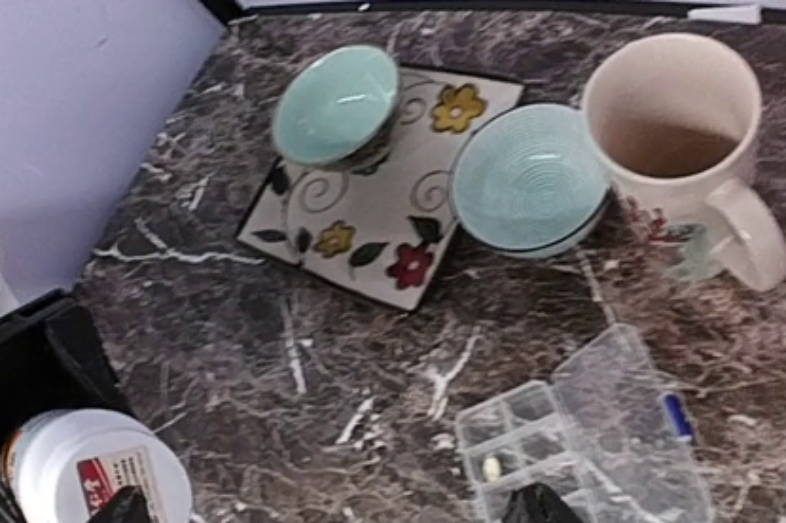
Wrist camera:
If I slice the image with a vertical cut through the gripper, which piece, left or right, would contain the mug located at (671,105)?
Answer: right
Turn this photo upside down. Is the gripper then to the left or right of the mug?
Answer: right
